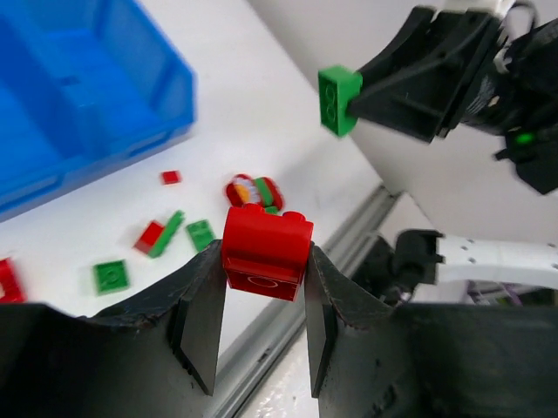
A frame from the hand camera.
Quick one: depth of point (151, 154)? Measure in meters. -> 0.490 meters
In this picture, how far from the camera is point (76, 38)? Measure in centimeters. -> 49.5 centimeters
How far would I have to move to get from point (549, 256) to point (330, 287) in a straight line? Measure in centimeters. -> 52.4 centimeters
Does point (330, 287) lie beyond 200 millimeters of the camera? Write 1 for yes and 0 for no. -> 0
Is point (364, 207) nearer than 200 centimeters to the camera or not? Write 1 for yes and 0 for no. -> 1
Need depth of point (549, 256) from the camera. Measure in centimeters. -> 47.1 centimeters
